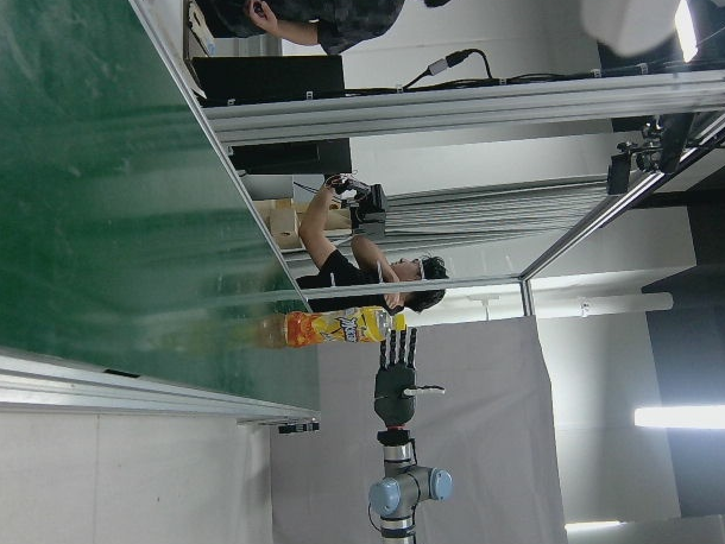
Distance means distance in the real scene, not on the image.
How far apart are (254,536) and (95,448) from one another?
97.1cm

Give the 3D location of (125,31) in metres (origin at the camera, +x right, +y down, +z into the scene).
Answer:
(-0.155, -0.157, 0.359)

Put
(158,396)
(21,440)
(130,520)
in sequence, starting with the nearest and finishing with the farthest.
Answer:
1. (158,396)
2. (21,440)
3. (130,520)

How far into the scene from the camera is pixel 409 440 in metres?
1.453

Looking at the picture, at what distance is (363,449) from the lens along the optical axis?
6.001ft

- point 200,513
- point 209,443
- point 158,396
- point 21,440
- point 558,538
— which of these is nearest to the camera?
point 158,396

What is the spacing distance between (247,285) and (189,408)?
29.4 centimetres

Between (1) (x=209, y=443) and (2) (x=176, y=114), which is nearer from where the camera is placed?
(2) (x=176, y=114)

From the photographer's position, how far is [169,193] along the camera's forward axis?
1.384ft

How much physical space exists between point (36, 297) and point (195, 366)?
23.2 centimetres

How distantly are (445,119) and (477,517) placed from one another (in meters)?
1.442

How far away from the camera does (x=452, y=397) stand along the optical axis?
6.203 feet

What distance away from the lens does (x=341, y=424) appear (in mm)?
1854

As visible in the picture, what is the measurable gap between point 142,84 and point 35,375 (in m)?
0.227

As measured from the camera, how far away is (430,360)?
1.934 meters

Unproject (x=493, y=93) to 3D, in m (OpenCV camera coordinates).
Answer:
(0.181, -0.246, 0.757)

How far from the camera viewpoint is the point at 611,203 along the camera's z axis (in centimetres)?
122.2

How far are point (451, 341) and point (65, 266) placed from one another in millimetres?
1769

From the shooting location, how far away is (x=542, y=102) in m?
0.767

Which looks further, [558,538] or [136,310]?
[558,538]

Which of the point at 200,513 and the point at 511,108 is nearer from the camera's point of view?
the point at 511,108

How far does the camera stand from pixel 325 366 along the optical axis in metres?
1.914

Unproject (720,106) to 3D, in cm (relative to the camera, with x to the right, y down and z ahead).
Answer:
(52.2, -24.2, 79.9)
